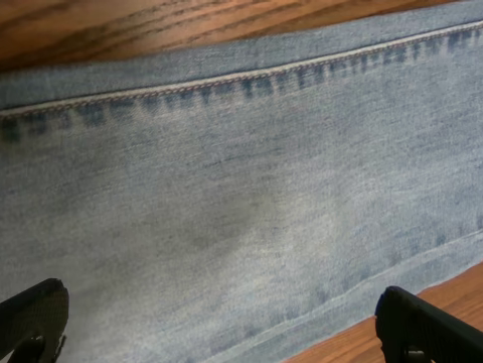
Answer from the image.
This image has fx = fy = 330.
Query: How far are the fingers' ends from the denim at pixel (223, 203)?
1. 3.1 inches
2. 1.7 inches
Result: 1
